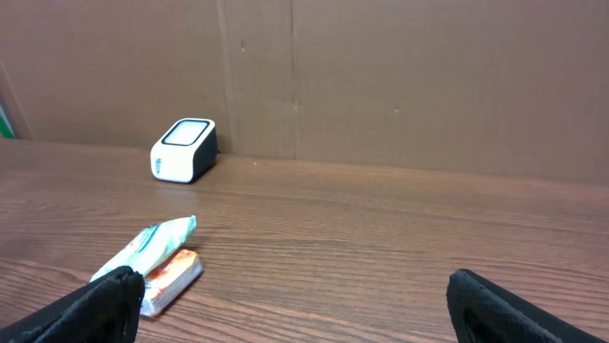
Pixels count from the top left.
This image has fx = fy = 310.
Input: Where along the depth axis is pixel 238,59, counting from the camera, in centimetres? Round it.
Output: Roughly 60 cm from the viewpoint.
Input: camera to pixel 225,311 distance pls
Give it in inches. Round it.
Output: That's 12 in.
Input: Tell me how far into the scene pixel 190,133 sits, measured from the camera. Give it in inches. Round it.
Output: About 23 in.
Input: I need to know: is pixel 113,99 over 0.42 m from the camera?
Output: Yes.
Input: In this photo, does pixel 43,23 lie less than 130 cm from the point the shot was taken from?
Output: Yes.
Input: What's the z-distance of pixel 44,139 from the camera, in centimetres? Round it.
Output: Estimated at 85 cm.
